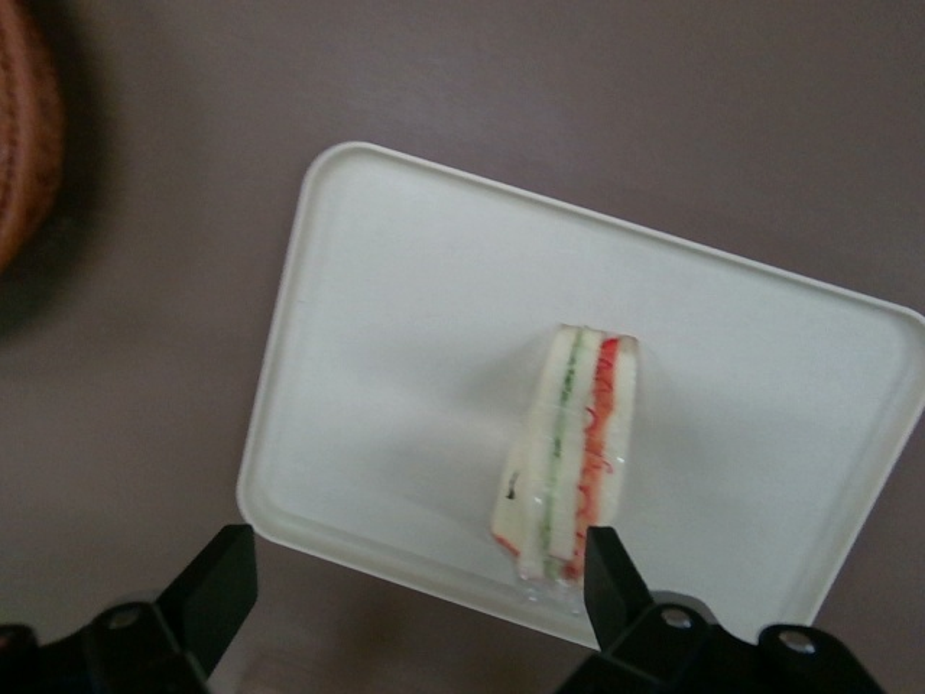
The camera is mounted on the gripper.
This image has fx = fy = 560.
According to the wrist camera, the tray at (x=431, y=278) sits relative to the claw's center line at 6.8 centimeters up.
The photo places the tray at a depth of 34.0 centimeters.
